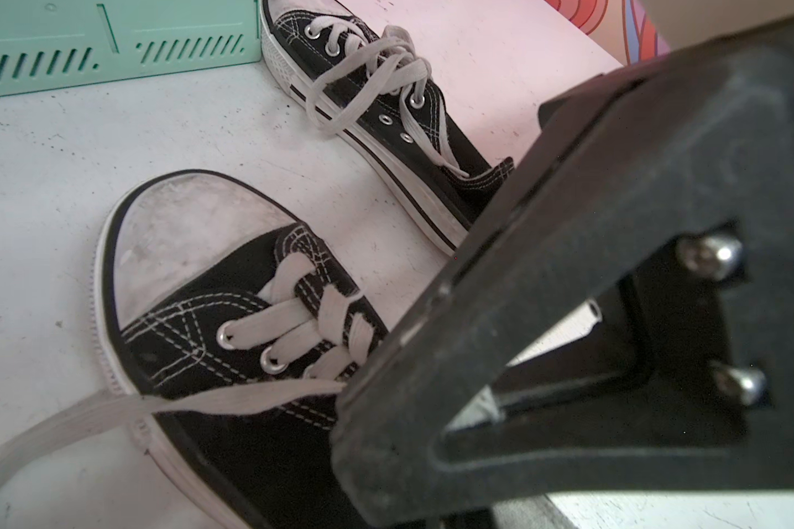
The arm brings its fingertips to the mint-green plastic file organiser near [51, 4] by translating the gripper 183 millimeters left, 103 millimeters up and 140 millimeters forward.
